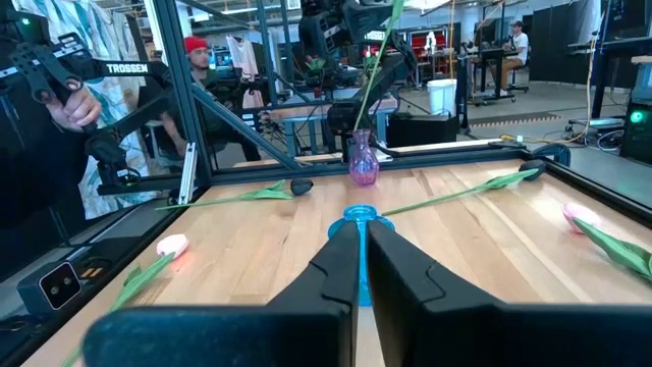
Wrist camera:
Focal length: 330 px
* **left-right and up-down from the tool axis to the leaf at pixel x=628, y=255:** Right 32 cm and down 15 cm
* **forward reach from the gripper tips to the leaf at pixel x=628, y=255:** 21 cm
